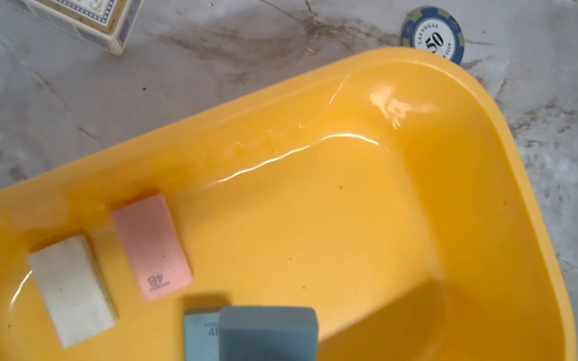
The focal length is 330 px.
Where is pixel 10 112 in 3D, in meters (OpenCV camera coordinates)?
(-0.134, -0.030, 0.156)

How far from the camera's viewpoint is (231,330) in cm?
7.6

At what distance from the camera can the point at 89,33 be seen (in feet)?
0.509

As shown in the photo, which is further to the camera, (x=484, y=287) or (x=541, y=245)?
(x=484, y=287)

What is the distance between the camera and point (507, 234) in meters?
0.149

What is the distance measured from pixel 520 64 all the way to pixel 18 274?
29.7cm

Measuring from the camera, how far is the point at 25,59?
0.159 m

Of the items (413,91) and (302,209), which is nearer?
(413,91)

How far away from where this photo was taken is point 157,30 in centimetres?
17.4

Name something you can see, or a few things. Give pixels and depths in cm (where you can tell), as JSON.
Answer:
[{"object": "pink eraser", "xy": [154, 248], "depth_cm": 15.1}, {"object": "white eraser", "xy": [73, 292], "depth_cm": 14.5}, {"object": "pale blue eraser", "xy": [200, 345], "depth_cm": 15.2}, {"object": "yellow box", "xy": [520, 159]}, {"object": "blue-grey eraser", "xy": [268, 345], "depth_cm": 7.8}, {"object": "chip", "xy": [434, 35], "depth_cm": 20.6}]

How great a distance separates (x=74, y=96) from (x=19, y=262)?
0.078 m

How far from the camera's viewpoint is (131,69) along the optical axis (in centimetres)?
17.0

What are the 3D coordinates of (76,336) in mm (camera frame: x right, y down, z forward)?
(-97, 67, 145)

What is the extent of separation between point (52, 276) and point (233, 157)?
3.79 inches

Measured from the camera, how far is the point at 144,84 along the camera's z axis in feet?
0.560

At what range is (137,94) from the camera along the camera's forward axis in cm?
17.0

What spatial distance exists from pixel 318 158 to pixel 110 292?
0.399ft

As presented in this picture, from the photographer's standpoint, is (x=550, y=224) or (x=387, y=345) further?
(x=550, y=224)
